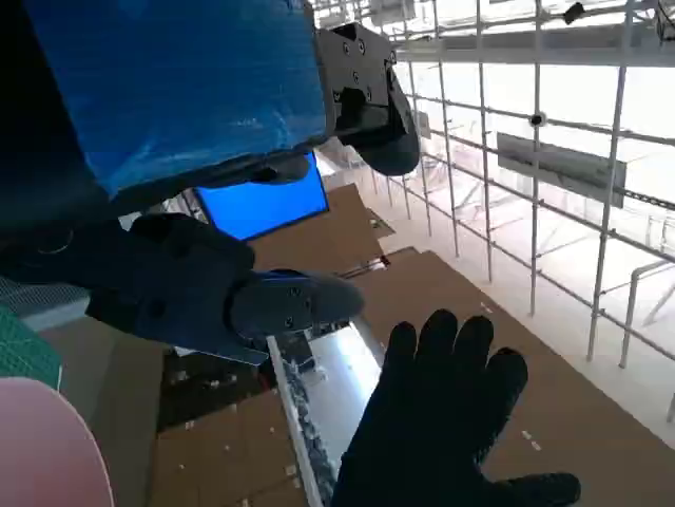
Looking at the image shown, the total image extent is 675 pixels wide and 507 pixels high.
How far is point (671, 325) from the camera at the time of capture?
237.5 centimetres

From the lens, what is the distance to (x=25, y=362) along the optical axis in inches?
18.28

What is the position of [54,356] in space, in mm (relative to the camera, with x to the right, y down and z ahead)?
(-360, 128, 522)

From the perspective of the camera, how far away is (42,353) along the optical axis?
19.74 inches

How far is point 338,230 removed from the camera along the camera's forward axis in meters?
3.753

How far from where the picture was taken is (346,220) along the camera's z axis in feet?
12.446

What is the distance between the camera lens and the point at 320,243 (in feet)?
12.089

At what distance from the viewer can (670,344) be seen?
2.358 m

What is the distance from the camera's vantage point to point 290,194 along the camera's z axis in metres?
1.142

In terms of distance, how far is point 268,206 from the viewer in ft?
3.731
